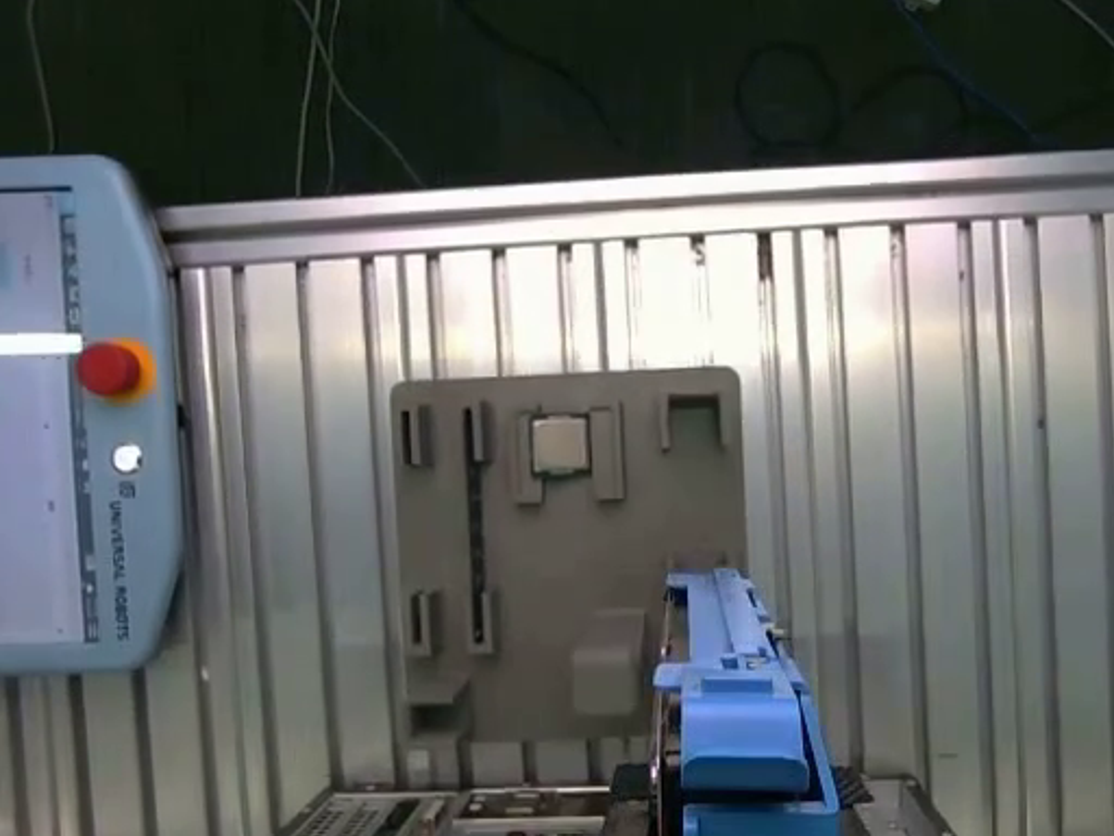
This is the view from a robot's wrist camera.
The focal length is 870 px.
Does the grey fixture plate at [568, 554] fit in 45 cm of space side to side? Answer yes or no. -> yes
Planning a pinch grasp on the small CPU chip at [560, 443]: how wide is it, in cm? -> 3.3 cm
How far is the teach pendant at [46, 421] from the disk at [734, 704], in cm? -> 52.2 cm
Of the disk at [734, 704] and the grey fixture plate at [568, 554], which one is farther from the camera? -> the grey fixture plate
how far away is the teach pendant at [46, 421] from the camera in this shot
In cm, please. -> 49.3 cm
